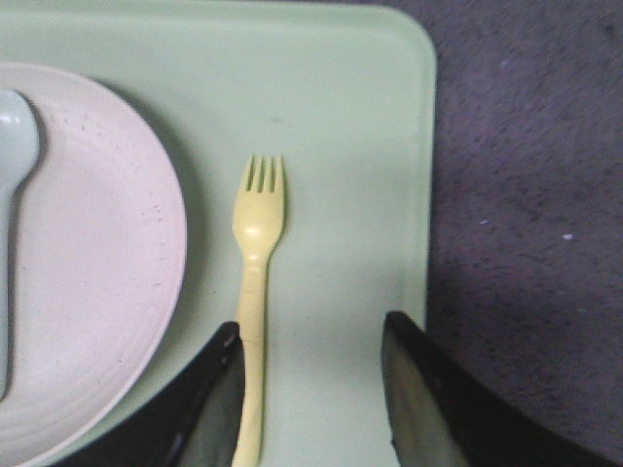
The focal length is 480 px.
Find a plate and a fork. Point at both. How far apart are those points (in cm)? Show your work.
Plate: pixel (100, 243), depth ≈ 24.9 cm
Fork: pixel (260, 201), depth ≈ 24.9 cm
Offset in the image plane ≈ 8.5 cm
Depth offset = 24.9 - 24.9 = 0.0 cm
Total distance = sqrt(offset in the image plane^2 + depth offset^2) = sqrt(8.5^2 + 0.0^2) = 8.5 cm
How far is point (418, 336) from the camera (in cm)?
10.0
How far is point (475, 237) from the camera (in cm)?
24.7
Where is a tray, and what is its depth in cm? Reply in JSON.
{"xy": [325, 87], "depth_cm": 26.8}
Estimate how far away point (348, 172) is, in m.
0.256
